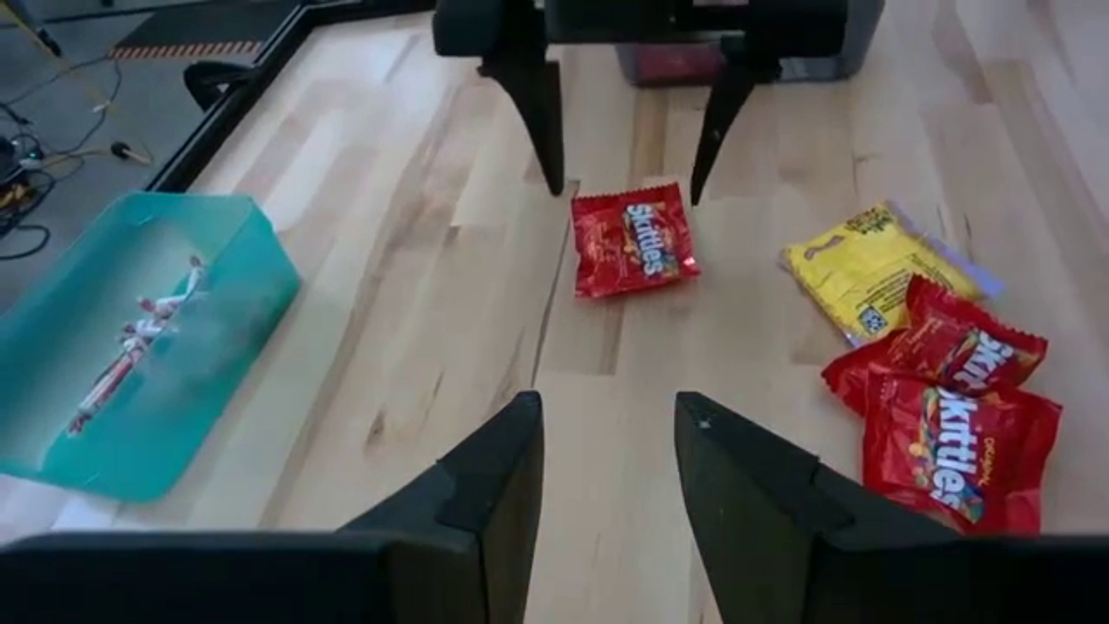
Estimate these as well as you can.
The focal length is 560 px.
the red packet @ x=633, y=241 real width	2.6 inches
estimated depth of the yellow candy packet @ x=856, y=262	11.4 inches
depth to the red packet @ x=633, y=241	13.1 inches
